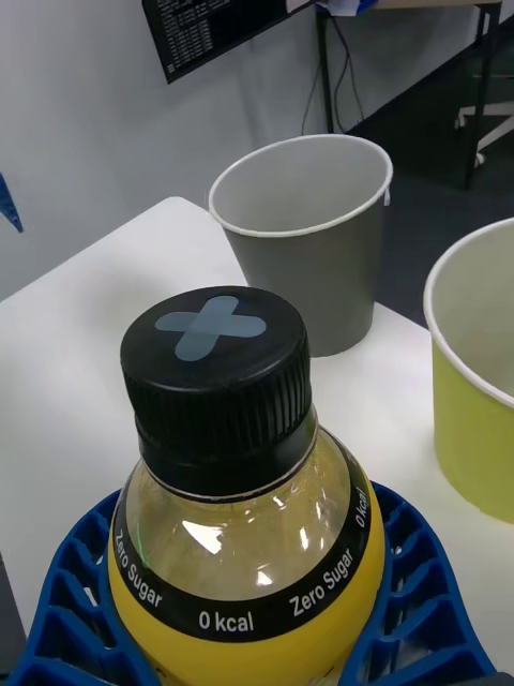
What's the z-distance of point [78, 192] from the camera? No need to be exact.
Approximately 68 inches
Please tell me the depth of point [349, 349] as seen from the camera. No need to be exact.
Approximately 23 inches
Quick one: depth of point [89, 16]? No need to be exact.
Approximately 57 inches
